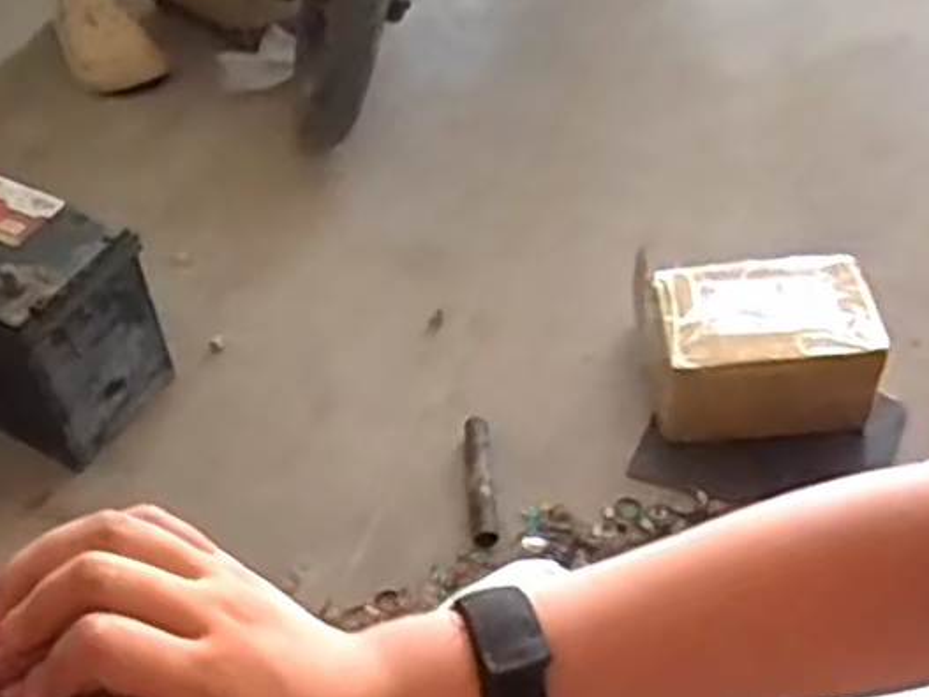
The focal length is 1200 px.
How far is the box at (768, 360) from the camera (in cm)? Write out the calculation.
Edge pixels: (643, 345), (890, 345)
True size ≈ 24.1 cm
Size in the image = 890 - 643 = 247 px
Distance from the camera = focal length × true size / size in the image = 1200 × 24.1 / 247 = 117.1 cm
